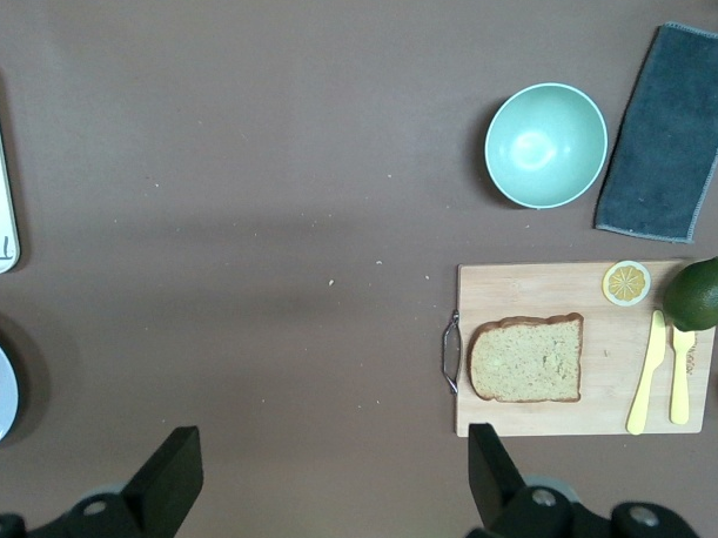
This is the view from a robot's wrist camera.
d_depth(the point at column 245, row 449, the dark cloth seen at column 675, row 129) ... 11.1 cm
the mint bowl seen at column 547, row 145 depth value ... 52.7 cm
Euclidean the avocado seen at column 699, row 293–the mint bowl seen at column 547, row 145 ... 23.9 cm
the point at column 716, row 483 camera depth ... 62.5 cm
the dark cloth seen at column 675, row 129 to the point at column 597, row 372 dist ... 31.3 cm
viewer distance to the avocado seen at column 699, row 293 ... 50.2 cm
